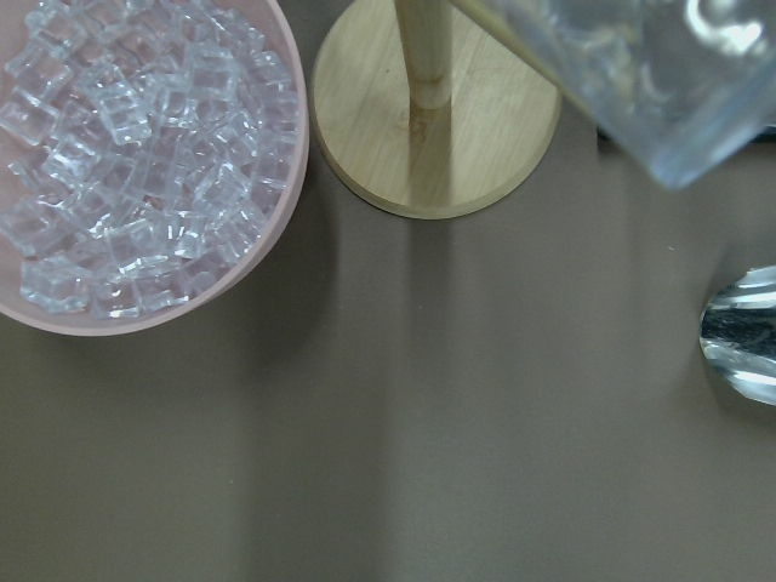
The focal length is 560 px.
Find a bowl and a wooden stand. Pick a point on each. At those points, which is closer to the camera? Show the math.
Bowl: pixel (12, 45), depth ≈ 29.7 cm
Wooden stand: pixel (432, 136), depth ≈ 33.8 cm
Compare the depths: 29.7 < 33.8
Answer: bowl
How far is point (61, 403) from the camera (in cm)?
36.6
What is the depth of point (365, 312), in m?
0.349
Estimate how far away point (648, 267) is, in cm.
33.2
